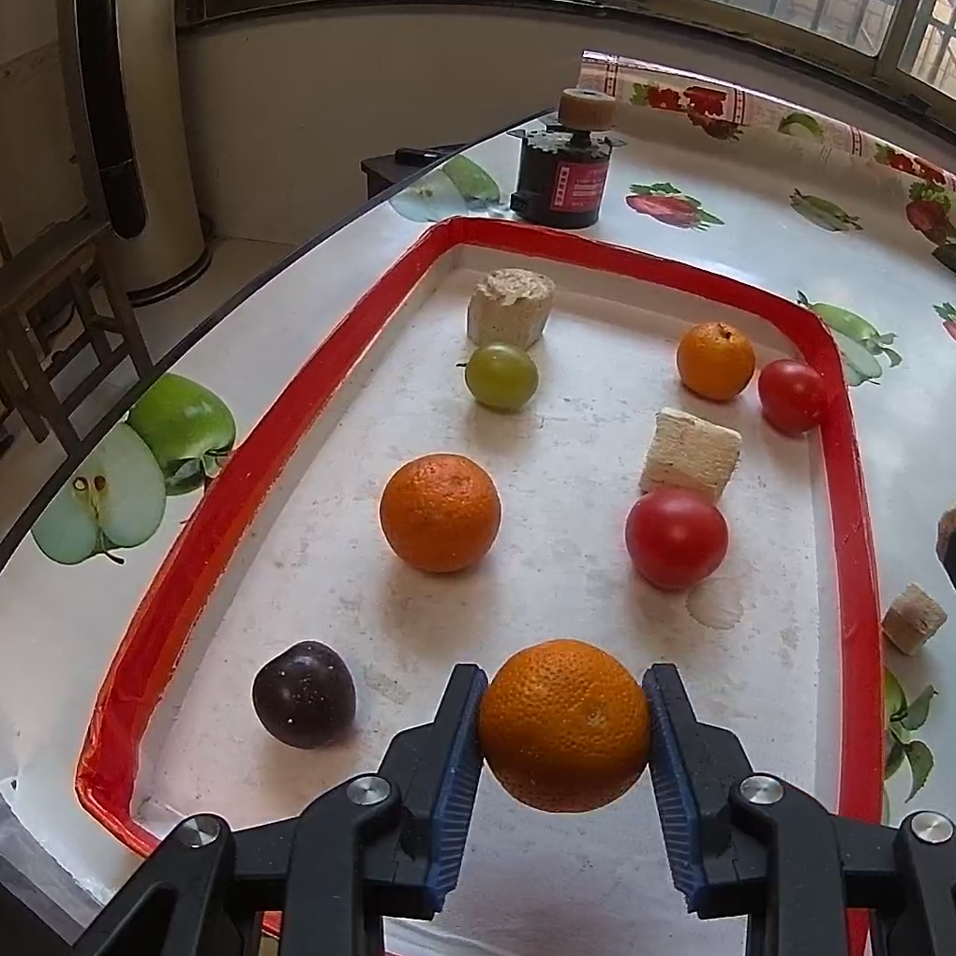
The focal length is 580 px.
The green grape seen at (500, 374): how wide?
=> roughly 2.8cm
i need the depth for the green grape seen at (500, 374)
=> roughly 20.8cm
For this image, determine the depth of the red-rimmed tray seen at (152, 592).
=> roughly 12.8cm
What's the distance from my viewpoint to the dark plum seen at (304, 693)?
=> roughly 12.7cm
